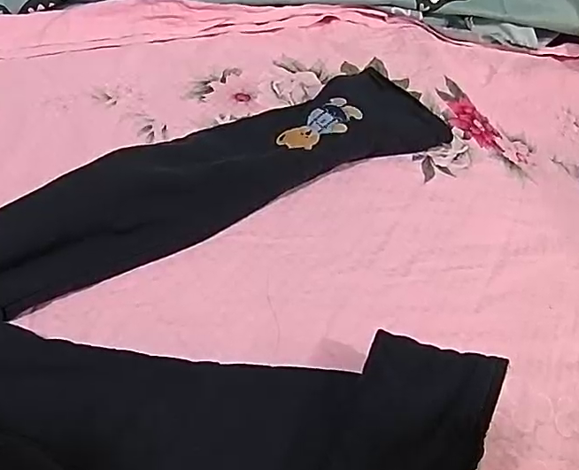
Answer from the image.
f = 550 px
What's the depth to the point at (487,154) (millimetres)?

541

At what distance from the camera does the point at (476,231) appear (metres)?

0.457

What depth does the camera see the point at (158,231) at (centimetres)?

39.4

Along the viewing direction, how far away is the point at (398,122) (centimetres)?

50.9

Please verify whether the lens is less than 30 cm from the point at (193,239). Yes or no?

No.

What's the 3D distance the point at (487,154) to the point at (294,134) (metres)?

0.208

